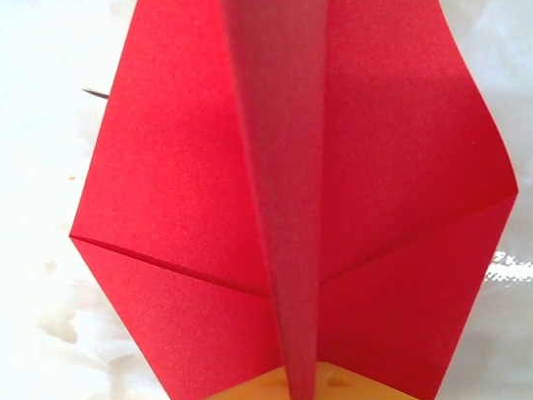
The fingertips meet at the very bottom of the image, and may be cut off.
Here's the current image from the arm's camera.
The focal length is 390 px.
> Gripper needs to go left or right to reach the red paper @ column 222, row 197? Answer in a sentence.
The red paper @ column 222, row 197 lies to the gripper's left.
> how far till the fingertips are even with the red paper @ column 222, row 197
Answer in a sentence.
The approach depth from the fingertips to the red paper @ column 222, row 197 is about 1 inch.
